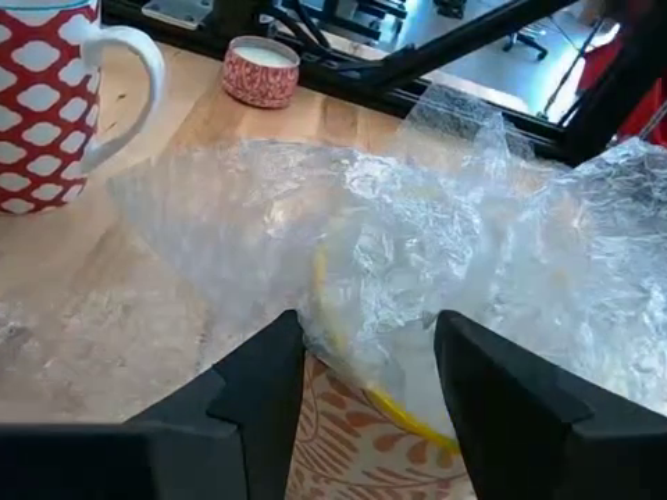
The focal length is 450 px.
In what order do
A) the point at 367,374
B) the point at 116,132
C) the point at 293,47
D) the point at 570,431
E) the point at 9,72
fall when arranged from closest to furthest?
the point at 570,431 < the point at 367,374 < the point at 9,72 < the point at 116,132 < the point at 293,47

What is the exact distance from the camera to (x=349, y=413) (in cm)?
11.2

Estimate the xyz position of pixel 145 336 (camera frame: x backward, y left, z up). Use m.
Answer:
(-0.181, 0.076, -0.035)

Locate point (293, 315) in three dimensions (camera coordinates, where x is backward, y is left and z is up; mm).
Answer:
(-102, 9, -15)

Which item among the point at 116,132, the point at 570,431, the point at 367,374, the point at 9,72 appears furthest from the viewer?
the point at 116,132

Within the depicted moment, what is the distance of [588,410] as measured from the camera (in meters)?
0.060

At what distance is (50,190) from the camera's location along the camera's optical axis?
0.205m

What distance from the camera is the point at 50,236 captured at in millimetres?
201

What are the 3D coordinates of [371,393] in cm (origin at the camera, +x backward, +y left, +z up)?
(-10.5, -0.9, -3.4)

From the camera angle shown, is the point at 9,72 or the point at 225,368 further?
the point at 9,72

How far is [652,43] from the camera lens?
333 mm

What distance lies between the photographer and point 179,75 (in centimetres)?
32.6

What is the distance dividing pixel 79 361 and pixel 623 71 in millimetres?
410

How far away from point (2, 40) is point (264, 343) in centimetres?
15.8

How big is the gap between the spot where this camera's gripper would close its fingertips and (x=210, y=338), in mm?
102

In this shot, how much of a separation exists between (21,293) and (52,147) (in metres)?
0.063

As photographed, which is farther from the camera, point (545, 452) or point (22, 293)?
point (22, 293)

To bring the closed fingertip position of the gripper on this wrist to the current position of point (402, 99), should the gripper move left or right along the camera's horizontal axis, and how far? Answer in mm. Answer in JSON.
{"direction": "right", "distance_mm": 46}

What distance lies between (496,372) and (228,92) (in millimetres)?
303

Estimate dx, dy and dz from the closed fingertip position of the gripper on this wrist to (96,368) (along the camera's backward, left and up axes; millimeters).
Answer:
(-57, 98, -24)

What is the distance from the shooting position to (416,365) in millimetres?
113

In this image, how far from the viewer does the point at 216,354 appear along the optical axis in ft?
0.607

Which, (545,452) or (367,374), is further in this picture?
(367,374)

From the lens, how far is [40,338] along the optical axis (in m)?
0.168

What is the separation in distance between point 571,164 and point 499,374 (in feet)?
1.249

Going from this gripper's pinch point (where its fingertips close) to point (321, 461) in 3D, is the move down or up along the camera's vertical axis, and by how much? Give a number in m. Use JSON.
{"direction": "down", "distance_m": 0.041}
